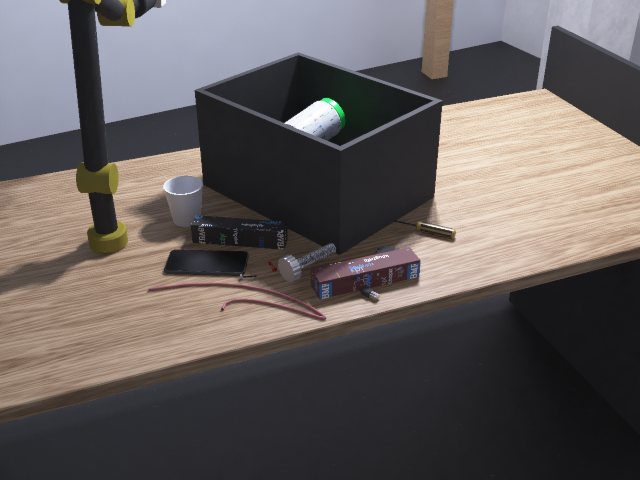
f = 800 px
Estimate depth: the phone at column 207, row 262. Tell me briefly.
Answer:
149 cm from the camera.
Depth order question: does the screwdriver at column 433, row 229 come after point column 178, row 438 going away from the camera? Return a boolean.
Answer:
False
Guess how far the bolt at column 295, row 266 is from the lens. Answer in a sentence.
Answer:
The camera is 142 cm from the bolt at column 295, row 266.
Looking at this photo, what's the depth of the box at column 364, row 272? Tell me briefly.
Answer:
Approximately 141 cm.
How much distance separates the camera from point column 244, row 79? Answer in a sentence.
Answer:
Point column 244, row 79 sits about 171 cm away.
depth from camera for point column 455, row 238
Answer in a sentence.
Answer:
It's about 157 cm away.
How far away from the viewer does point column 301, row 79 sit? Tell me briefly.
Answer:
Maybe 183 cm.
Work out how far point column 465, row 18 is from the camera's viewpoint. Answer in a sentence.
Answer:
Point column 465, row 18 sits about 450 cm away.
